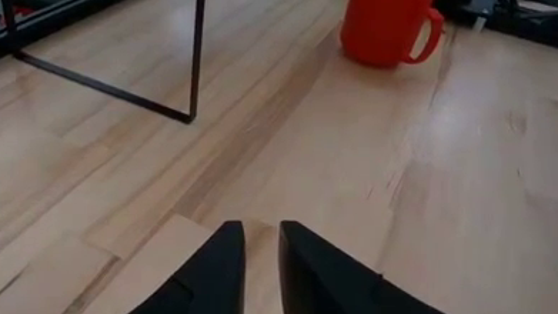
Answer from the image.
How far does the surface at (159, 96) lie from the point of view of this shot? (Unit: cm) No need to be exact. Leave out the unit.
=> 41
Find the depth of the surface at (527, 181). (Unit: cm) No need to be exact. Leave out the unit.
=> 41
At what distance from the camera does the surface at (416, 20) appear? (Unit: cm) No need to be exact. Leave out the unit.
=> 49
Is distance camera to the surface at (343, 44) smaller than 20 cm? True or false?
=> false
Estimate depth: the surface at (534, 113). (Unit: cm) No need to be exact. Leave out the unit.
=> 50
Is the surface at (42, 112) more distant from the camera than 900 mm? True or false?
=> false
